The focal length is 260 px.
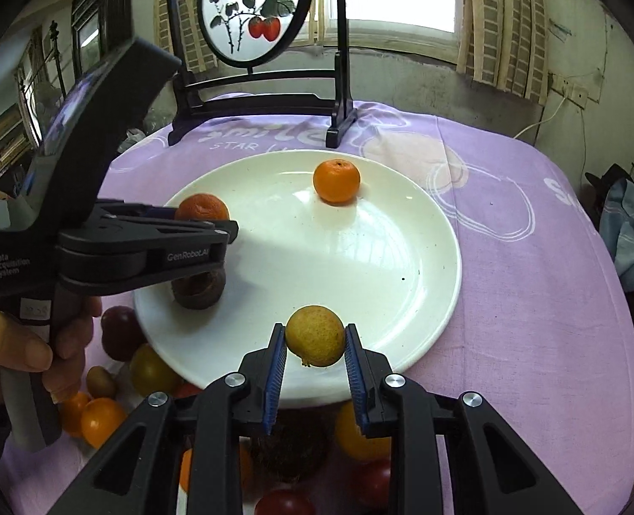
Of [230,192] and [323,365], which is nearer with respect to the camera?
[323,365]

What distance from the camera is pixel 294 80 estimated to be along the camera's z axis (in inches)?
35.77

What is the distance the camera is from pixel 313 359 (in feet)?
0.353

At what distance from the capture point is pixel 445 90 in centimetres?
74.2

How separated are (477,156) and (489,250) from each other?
20.6cm

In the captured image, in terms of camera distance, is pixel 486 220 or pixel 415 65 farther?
pixel 415 65

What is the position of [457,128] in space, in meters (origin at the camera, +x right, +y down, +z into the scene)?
(0.261, -0.244, 0.391)

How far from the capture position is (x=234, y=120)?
45.9 centimetres

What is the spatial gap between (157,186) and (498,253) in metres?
0.421

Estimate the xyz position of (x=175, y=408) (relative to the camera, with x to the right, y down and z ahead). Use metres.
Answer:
(-0.043, 0.046, 0.060)

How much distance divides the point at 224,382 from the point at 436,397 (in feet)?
0.226

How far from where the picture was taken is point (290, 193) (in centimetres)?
26.5

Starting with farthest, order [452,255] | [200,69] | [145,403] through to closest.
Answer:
1. [200,69]
2. [452,255]
3. [145,403]

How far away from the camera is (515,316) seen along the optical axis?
0.516 feet

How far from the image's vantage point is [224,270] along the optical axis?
0.595 ft

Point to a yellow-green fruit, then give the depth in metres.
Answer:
(314,335), 0.108 metres

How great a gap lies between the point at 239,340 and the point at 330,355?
77 millimetres

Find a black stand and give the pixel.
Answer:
[254,16]

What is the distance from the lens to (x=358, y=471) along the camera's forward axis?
0.312 ft
